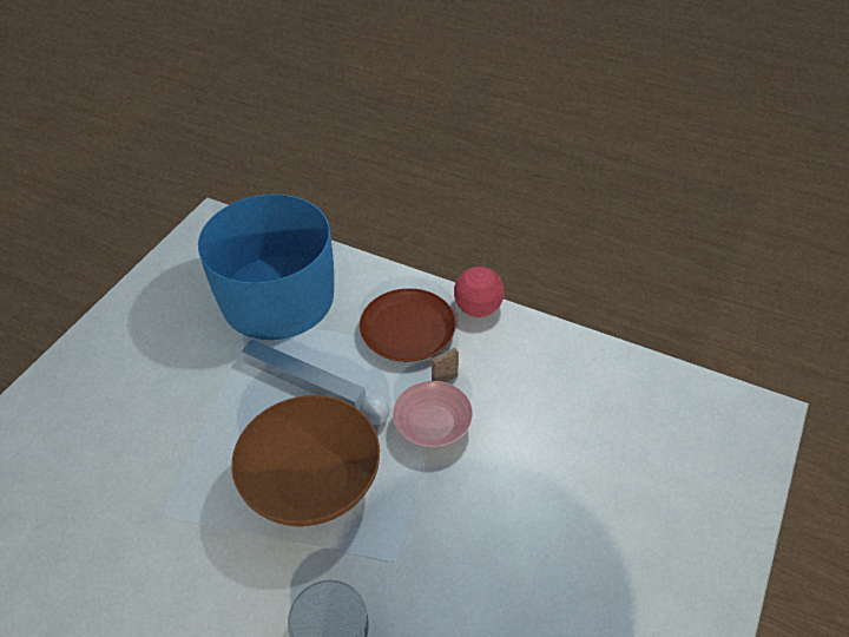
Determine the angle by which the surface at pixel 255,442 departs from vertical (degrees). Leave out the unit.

33

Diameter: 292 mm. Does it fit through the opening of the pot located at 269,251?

No

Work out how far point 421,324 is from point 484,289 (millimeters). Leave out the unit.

109

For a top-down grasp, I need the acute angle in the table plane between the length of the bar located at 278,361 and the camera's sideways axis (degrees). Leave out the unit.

28

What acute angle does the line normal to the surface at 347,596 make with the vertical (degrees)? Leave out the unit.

2

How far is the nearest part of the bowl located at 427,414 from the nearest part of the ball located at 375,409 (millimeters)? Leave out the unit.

7

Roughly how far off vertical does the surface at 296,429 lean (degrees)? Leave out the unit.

47

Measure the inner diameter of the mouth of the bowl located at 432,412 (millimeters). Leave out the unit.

102

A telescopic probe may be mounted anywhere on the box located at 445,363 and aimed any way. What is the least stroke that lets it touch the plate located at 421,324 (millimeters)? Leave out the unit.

29

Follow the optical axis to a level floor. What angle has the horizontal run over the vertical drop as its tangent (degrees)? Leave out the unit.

42

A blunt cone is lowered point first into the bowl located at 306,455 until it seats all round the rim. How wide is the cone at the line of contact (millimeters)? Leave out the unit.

173

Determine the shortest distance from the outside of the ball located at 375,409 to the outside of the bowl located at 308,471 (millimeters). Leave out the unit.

21

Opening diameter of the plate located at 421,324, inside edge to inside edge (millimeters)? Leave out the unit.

135

